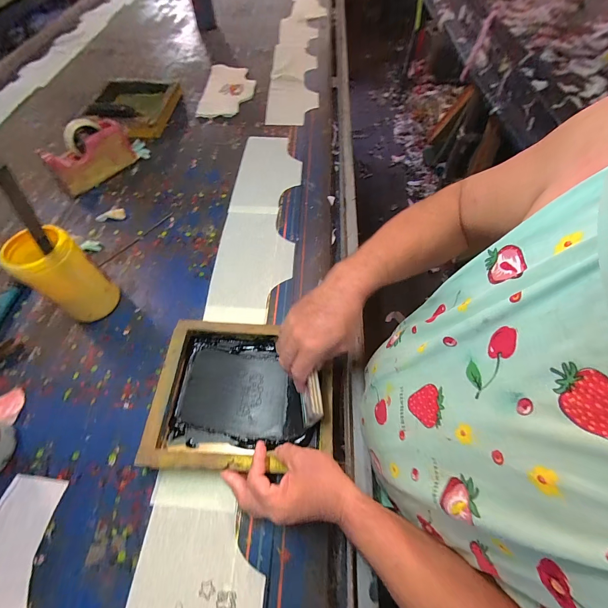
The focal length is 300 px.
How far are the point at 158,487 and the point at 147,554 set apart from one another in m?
0.075

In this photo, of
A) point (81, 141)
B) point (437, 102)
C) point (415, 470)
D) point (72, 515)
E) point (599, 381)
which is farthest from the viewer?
point (437, 102)

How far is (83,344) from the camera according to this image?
1.812ft

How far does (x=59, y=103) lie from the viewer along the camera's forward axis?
3.979 feet

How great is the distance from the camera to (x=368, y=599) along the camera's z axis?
38.9 centimetres

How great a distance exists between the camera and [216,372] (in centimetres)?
52.1

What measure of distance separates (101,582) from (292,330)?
399 millimetres

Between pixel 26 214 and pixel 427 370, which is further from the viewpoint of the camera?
pixel 26 214

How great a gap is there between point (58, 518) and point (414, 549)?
46.6 centimetres

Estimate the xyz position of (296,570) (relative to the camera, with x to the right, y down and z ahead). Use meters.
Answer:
(-0.010, 0.345, 0.392)

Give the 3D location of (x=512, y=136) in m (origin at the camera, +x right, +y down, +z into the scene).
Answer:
(0.918, -0.737, 1.330)

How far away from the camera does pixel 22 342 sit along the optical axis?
1.816ft

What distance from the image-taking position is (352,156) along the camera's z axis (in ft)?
2.937

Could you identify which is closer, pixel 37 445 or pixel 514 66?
pixel 37 445

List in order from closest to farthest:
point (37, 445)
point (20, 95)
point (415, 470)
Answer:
point (415, 470) → point (37, 445) → point (20, 95)

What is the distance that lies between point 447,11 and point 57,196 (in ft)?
6.771

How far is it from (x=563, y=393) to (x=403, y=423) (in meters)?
0.173

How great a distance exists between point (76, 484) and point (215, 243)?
482mm

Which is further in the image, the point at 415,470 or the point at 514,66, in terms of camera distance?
the point at 514,66

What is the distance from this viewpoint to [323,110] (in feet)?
3.342

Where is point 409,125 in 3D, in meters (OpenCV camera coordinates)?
(0.814, -1.386, 2.345)

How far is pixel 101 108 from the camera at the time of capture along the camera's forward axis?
82.4 cm

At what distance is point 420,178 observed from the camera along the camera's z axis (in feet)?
6.895
